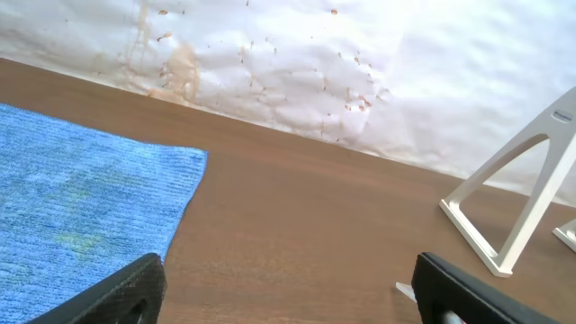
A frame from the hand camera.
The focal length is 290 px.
Ignoring sideways offset, the blue cloth at column 99, row 187 is ahead of the fingertips along the gripper's axis by 19 cm.
In the photo, the blue cloth at column 99, row 187 is found to the left of the gripper.
